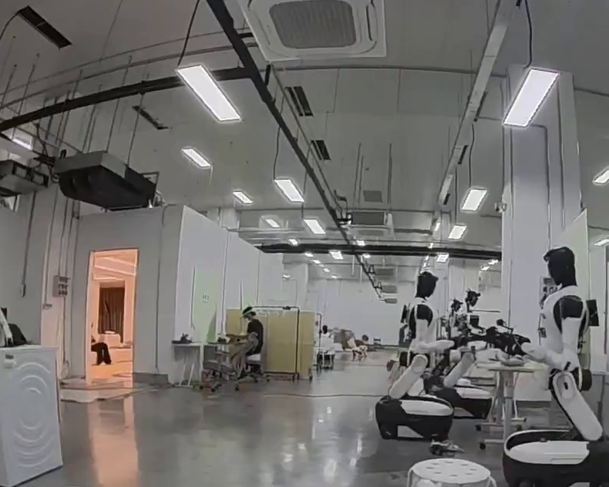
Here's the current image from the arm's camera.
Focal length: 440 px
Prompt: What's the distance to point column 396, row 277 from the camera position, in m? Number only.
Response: 8.233

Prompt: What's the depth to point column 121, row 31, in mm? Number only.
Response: 5930

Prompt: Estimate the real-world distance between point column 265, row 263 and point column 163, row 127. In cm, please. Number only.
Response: 384.9

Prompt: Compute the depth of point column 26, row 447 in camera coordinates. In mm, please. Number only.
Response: 2278

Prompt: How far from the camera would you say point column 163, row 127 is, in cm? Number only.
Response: 935.9

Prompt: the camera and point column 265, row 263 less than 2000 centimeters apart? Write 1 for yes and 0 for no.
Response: 1

